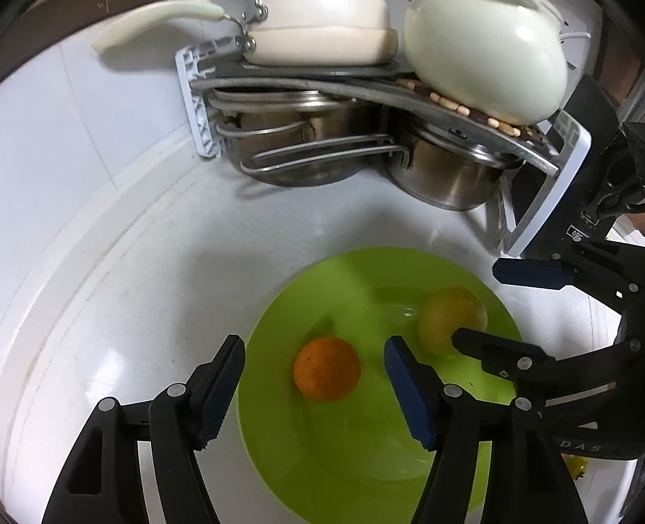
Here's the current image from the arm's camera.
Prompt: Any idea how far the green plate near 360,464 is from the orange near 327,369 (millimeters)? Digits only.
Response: 72

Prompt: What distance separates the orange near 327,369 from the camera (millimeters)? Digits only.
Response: 134

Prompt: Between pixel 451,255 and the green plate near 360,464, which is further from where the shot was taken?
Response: pixel 451,255

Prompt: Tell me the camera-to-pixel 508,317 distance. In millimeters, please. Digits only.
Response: 173

